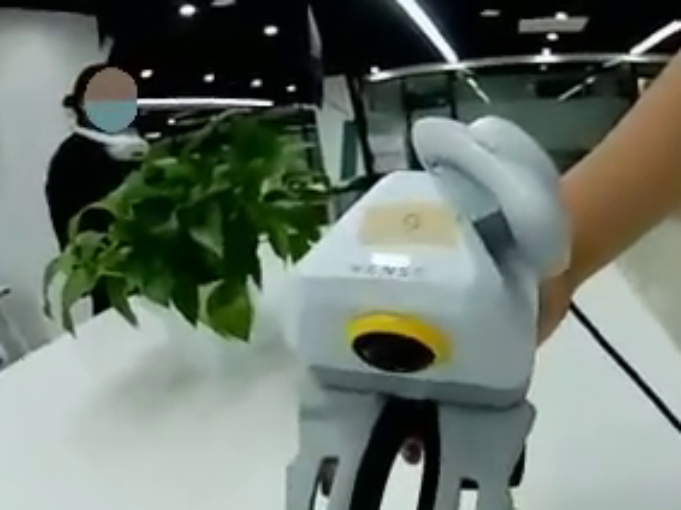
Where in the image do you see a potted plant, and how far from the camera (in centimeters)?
(188, 227), 56.0 centimeters

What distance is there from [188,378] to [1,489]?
307 millimetres

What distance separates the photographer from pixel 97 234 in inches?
24.35

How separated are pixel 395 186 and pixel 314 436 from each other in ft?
0.303

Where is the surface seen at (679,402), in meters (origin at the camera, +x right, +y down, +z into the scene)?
(0.344, 0.131, 0.413)

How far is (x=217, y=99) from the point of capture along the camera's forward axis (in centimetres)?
547.7

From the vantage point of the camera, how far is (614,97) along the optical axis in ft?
17.424

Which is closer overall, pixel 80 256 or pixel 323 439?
pixel 323 439

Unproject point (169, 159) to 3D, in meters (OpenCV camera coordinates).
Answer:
(-0.236, -0.140, 0.679)

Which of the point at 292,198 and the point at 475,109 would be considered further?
the point at 475,109

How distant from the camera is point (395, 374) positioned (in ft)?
0.510

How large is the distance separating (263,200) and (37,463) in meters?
0.428

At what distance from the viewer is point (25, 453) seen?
519 mm

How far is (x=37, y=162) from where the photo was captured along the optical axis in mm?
2905

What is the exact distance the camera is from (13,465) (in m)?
0.494

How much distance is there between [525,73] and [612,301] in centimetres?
562.3

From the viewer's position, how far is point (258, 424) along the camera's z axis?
0.520 meters

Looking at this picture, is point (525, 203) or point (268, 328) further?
point (268, 328)
